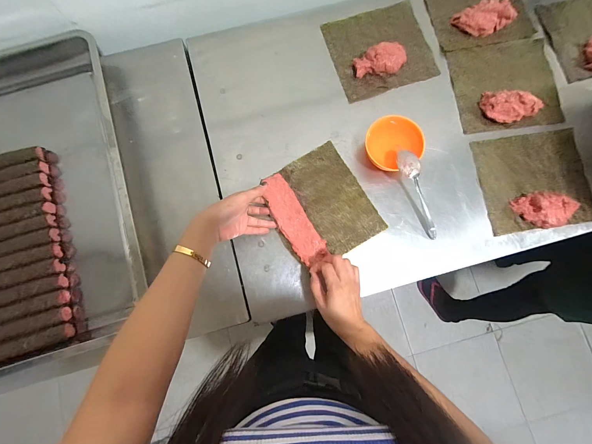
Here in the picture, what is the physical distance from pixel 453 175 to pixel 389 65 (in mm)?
252

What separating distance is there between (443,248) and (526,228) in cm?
16.0

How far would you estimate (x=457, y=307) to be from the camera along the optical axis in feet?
3.71

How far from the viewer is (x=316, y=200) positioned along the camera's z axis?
1.660 ft

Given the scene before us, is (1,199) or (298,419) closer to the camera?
(298,419)

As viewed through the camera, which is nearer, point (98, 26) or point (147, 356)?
point (147, 356)

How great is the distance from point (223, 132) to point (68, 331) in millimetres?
450

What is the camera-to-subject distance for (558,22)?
1.868 feet

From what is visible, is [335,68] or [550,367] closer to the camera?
[335,68]

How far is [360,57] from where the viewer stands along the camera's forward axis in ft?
1.77

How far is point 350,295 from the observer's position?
1.332 feet

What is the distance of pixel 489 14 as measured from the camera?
53.0cm

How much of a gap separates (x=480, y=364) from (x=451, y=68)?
1.28m

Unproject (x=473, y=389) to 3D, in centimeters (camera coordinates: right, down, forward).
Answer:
(79.3, 74.9, 118.4)

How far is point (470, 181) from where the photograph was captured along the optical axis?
0.52 m

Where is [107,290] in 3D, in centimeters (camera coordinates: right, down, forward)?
(-38.2, 13.8, 53.2)

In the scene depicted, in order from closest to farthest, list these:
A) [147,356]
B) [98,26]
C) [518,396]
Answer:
[147,356]
[98,26]
[518,396]

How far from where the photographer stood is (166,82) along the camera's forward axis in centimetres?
54.7

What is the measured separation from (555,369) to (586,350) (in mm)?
168

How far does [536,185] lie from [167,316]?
665 mm

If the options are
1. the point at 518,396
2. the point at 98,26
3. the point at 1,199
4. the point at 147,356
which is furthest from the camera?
the point at 518,396

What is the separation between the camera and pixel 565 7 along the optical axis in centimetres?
56.8

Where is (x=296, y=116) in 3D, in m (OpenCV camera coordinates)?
(0.002, -0.216, 0.539)
